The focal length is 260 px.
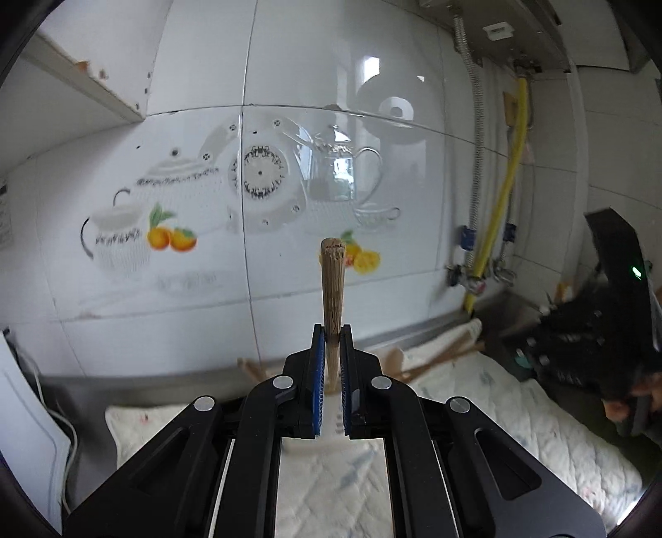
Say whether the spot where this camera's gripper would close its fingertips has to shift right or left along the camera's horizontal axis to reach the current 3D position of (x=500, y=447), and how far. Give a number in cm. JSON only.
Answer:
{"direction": "right", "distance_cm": 4.4}

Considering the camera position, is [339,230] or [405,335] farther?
[405,335]

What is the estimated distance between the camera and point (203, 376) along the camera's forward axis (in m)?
0.324

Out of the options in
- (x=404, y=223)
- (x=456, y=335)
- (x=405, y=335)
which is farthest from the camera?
(x=456, y=335)

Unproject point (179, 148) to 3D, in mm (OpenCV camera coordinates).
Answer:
(-179, -139, 233)

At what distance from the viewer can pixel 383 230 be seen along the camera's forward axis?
0.380 metres

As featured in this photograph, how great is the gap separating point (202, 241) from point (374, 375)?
0.272m

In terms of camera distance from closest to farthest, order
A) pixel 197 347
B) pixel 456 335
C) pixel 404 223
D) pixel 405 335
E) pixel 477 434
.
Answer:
pixel 477 434, pixel 197 347, pixel 404 223, pixel 405 335, pixel 456 335

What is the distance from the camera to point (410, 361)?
0.449 meters

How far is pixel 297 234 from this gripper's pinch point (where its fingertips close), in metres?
0.218

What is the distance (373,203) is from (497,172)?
0.345m

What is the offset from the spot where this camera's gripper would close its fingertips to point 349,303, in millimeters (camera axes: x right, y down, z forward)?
(26, 22, 267)

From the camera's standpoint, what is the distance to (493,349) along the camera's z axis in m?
0.185

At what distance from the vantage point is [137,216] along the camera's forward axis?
235 mm

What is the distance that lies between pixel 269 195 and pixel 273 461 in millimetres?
292

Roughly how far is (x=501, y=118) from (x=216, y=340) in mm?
718

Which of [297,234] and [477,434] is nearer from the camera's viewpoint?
[477,434]

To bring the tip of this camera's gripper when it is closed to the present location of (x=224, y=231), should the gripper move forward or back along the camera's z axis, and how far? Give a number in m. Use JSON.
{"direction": "forward", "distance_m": 0.158}

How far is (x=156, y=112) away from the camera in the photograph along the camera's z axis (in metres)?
0.204

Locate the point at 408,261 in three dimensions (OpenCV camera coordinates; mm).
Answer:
(126, -11, 419)

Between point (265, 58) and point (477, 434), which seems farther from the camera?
point (265, 58)

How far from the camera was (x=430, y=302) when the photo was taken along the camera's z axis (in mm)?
478

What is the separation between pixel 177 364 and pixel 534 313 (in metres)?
0.793

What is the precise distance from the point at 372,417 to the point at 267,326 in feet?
1.017

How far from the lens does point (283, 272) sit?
0.338 meters

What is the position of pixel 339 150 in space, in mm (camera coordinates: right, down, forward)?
(8, -156, 313)

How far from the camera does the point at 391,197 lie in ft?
1.206
